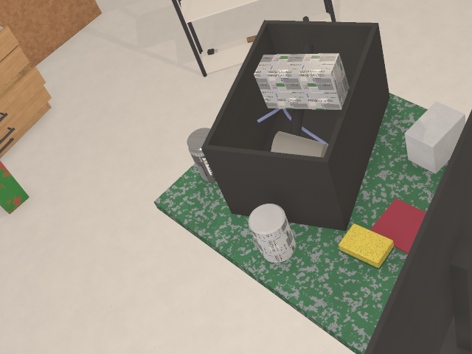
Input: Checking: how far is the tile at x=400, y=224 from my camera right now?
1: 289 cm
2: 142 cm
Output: 2
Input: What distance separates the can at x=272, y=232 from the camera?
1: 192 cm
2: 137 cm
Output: 2
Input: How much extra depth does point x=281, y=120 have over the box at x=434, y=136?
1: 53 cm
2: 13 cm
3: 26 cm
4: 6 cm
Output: 3
